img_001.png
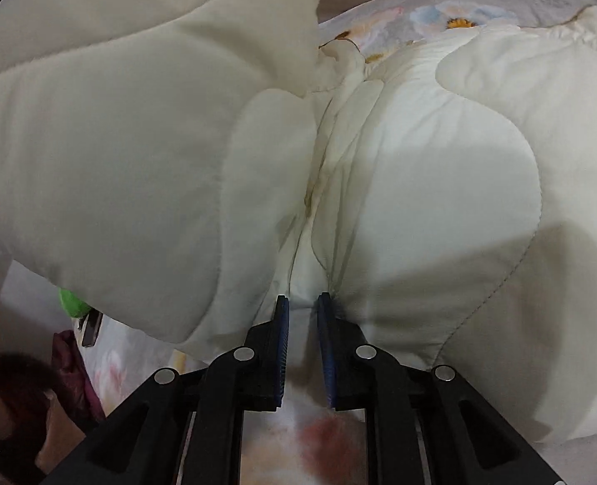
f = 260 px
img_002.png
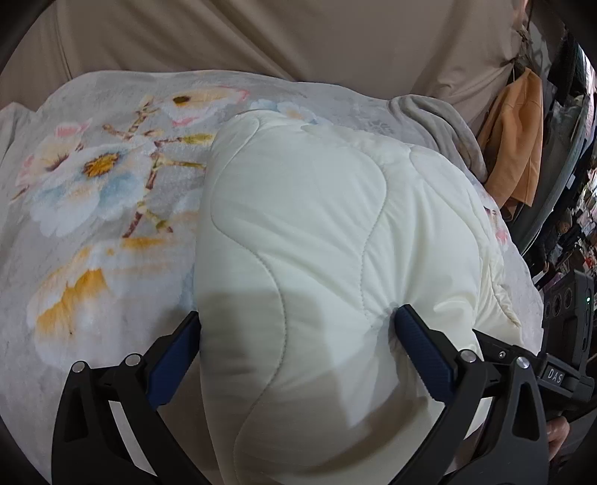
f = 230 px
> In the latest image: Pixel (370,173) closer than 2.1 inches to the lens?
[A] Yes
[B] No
B
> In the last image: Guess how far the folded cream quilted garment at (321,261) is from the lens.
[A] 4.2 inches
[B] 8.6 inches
A
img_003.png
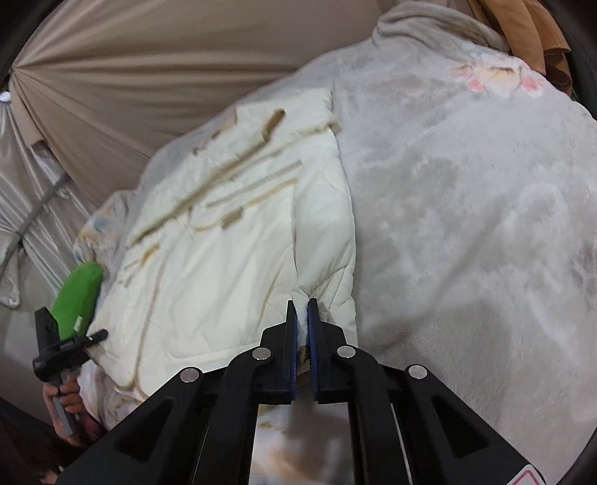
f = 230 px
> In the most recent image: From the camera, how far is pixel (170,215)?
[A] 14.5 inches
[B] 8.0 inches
A
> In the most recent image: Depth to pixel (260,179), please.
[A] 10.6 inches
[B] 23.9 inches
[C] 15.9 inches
A
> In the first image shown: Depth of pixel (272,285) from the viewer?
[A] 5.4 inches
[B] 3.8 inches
A
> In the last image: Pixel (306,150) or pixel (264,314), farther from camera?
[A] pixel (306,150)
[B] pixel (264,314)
A
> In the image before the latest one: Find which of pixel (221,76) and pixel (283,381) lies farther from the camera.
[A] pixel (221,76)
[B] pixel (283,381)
A
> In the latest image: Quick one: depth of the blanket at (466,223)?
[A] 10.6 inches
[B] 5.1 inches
B
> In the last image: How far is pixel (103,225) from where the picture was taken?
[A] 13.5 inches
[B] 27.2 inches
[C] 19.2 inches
B
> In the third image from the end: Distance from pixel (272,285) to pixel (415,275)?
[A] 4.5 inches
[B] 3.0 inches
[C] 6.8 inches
B
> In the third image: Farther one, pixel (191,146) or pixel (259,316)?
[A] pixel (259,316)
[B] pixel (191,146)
B
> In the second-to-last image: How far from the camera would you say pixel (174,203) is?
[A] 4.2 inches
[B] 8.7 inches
B
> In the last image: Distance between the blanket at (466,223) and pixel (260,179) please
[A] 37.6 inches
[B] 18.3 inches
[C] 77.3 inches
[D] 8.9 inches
D
